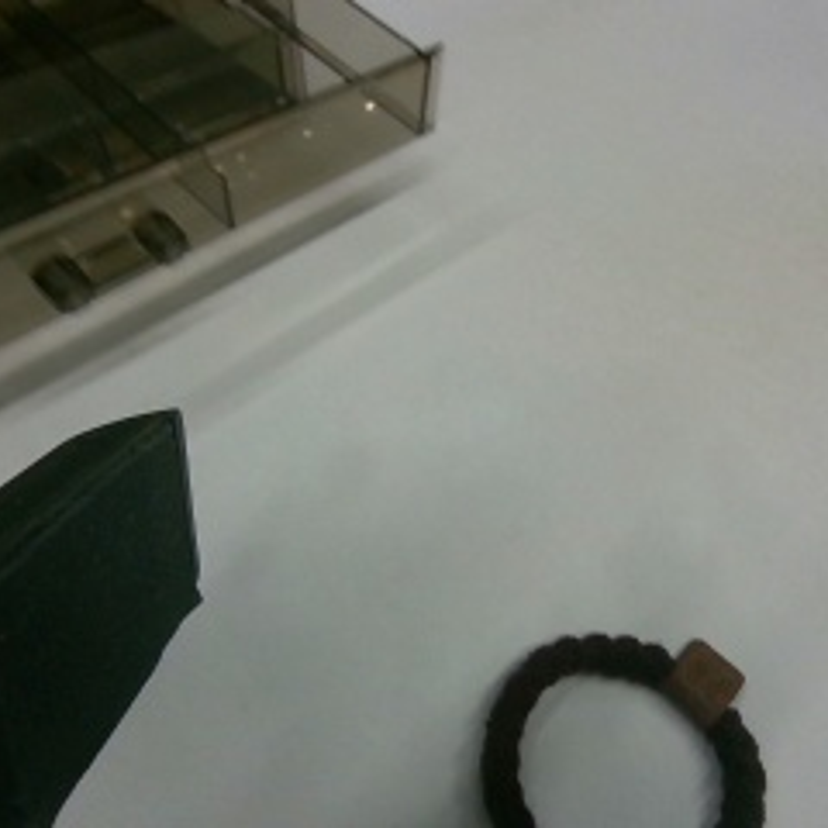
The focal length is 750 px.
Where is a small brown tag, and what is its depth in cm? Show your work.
Location: (705, 671)
Edge pixels: (677, 659), (729, 704)
Size in pixels = √((729 - 677)² + (704 - 659)²) = 69 px
True size ≈ 1.5 cm
Depth = focal length · true size / size in pixels = 750 · 1.5 / 69 = 16.3 cm
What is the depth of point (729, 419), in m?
0.224
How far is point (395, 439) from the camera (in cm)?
20.8
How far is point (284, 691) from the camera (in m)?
0.166
